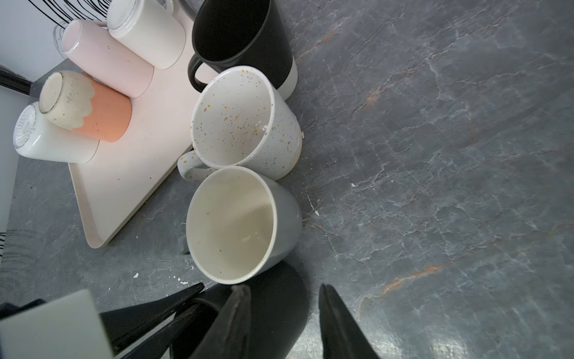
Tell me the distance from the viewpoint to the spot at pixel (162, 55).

Around 34.8 centimeters.

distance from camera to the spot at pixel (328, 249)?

22.9 centimeters, roughly.

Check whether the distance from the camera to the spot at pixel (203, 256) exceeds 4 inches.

yes

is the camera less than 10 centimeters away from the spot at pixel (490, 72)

no

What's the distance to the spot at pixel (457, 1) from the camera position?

21.8 centimeters.

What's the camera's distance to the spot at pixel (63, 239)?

It's 41.2 centimeters away.

